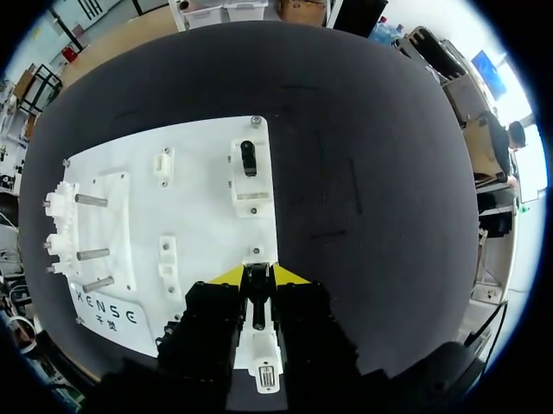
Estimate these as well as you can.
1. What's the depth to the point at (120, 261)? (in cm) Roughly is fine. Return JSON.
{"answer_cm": 13}
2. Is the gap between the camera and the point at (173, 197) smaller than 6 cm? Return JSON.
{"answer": false}
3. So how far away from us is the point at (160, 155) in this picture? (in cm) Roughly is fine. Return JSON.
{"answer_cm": 13}
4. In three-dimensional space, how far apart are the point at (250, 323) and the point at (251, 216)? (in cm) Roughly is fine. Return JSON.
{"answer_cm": 9}
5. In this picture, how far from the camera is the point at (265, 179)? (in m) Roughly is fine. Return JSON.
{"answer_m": 0.13}
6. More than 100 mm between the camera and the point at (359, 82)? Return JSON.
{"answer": true}
